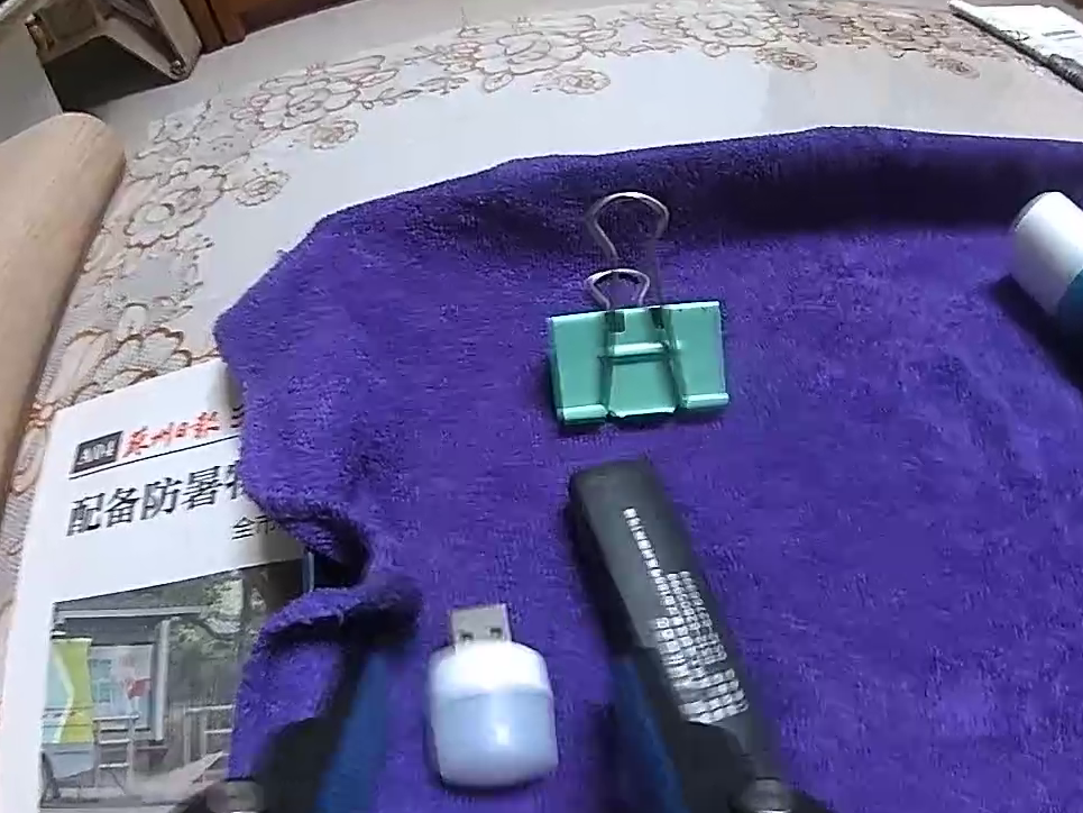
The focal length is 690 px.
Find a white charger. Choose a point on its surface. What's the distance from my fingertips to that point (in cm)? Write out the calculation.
Where the fingertips would meet: at (500, 673), depth: about 13.1 cm
White charger: at (489, 682), depth: about 11.9 cm
Forward = object depth - fingertip depth = 11.9 - 13.1 = -1.2 cm
Right of the fingertips: about -0.2 cm
Down from the fingertips: about -0.1 cm
Straight-line distance = sqrt(forward^2 + right^2 + down^2) = sqrt((-1.2)^2 + (-0.2)^2 + (-0.1)^2) = 1.2 cm
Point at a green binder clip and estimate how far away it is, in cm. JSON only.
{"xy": [621, 363], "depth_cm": 16.1}
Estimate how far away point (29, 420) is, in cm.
21.7
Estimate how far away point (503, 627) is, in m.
0.133
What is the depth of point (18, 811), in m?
0.139
